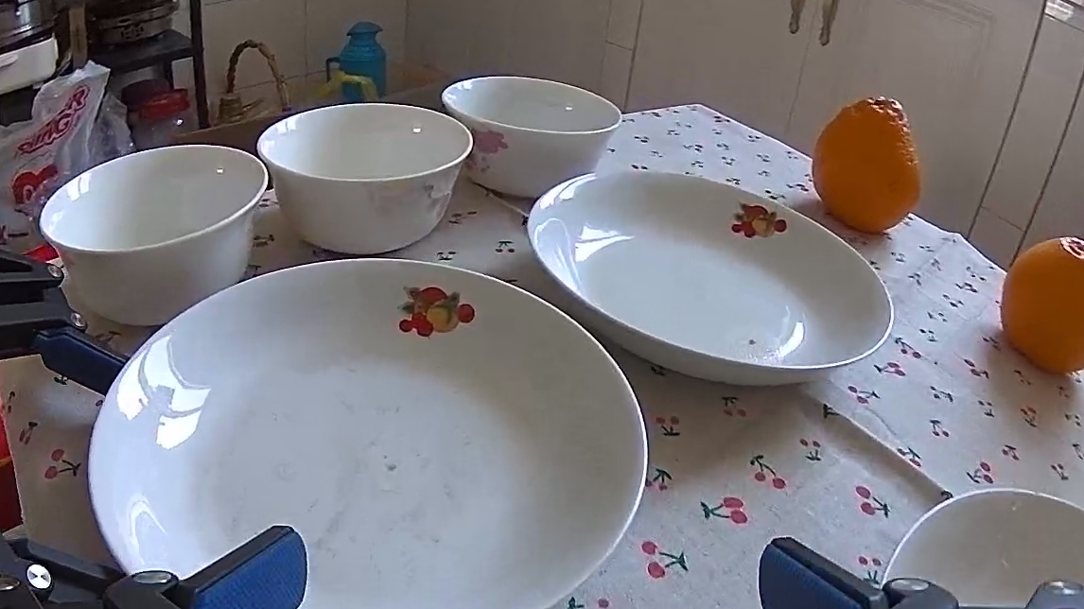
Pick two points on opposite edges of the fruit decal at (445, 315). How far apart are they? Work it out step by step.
Real size ≈ 2.9 cm
Edge pixels: (402, 305), (469, 321)
Apparent size = √((469 - 402)² + (321 - 305)²) = 69 px
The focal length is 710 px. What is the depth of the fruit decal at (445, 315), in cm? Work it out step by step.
Distance from the camera = focal length · real size / apparent size = 710 · 2.9 / 69 = 29.8 cm
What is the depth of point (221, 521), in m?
0.215
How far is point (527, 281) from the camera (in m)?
0.353
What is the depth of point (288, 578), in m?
0.119
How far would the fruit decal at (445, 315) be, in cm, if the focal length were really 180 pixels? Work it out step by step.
Distance from the camera = focal length · real size / apparent size = 180 · 2.9 / 69 = 7.6 cm
